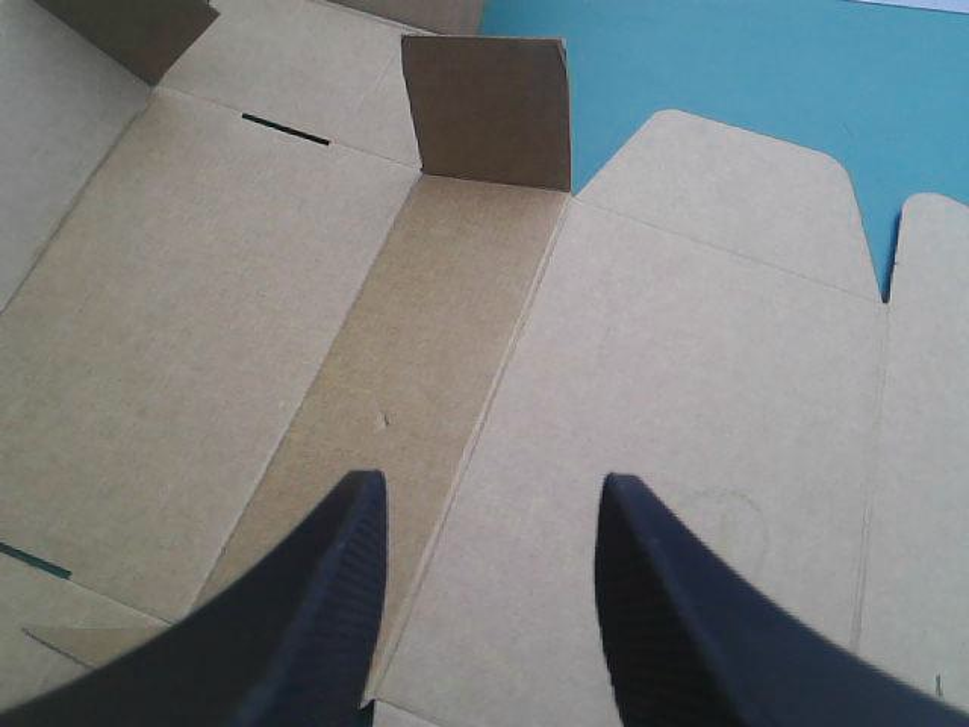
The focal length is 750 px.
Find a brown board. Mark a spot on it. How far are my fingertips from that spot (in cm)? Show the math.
Where the fingertips would meet: pixel (491, 525), depth ≈ 12.2 cm
Brown board: pixel (489, 97), depth ≈ 42.3 cm
Ahead = object depth − fingertip depth = 42.3 − 12.2 = 30.1 cm
Right of the fingertips ≈ 0.2 cm
Down from the fingertips ≈ -16.2 cm
Straight-line distance = √(ahead² + right² + down²) = √(30.1² + 0.2² + (-16.2)²) = 34.2 cm
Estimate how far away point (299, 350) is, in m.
0.422
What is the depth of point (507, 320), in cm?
42.0
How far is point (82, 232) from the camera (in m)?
0.483
